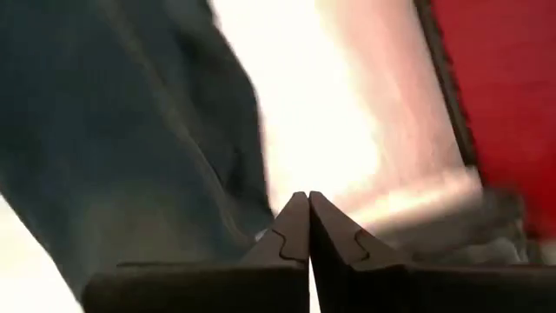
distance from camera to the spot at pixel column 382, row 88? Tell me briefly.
The camera sees the spot at pixel column 382, row 88 at a depth of 12.1 in.

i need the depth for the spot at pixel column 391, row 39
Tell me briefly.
The spot at pixel column 391, row 39 appears at a camera distance of 12.0 in.

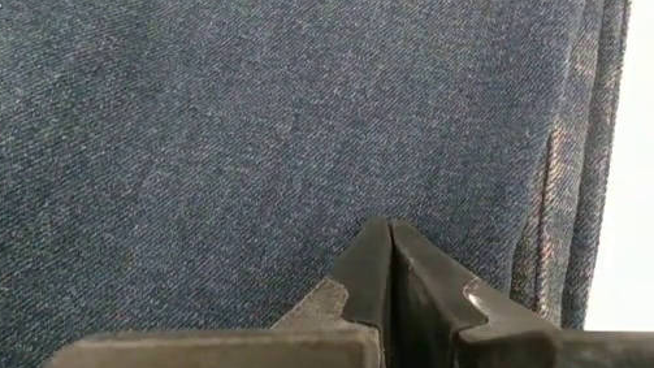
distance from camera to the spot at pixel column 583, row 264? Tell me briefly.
The camera sees the spot at pixel column 583, row 264 at a depth of 4.0 in.

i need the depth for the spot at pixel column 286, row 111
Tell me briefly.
The spot at pixel column 286, row 111 appears at a camera distance of 4.4 in.

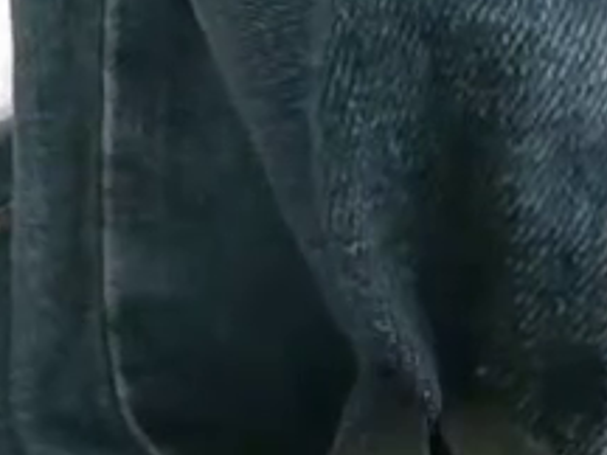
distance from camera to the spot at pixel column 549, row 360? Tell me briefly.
The camera sees the spot at pixel column 549, row 360 at a depth of 4.2 in.

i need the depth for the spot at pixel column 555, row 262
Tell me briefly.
The spot at pixel column 555, row 262 appears at a camera distance of 4.2 in.

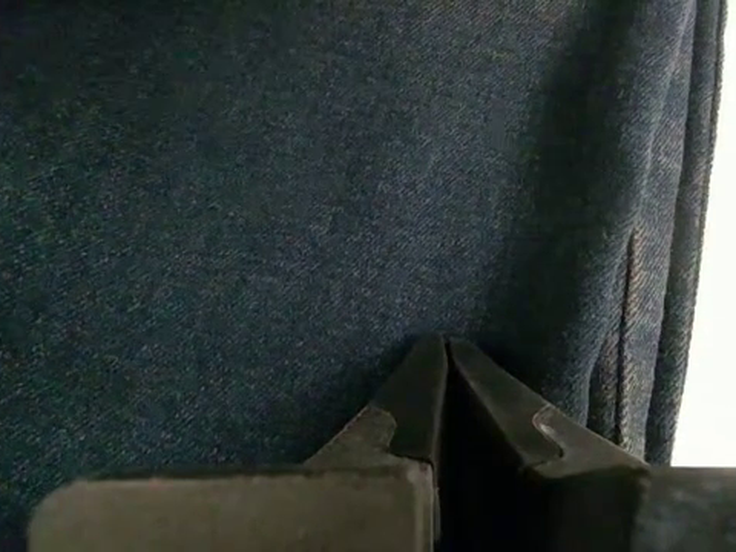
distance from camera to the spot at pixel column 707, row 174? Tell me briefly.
The camera sees the spot at pixel column 707, row 174 at a depth of 4.6 in.

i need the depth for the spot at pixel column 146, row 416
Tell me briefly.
The spot at pixel column 146, row 416 appears at a camera distance of 3.9 in.

